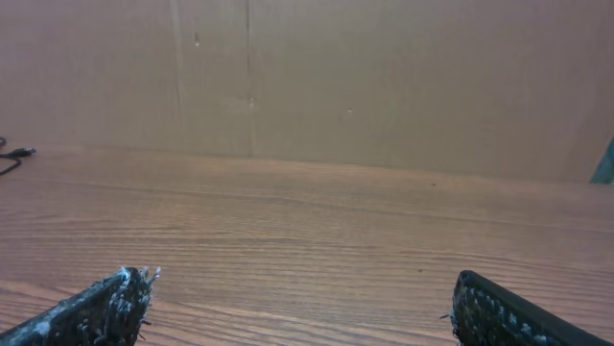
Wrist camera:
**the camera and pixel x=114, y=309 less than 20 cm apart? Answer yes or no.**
yes

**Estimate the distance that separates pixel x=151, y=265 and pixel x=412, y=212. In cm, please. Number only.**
36.6

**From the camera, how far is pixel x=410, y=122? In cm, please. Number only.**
59.0

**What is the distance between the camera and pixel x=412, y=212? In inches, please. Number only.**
18.8

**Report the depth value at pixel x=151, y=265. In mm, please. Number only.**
359

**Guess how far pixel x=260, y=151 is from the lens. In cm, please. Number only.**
65.0

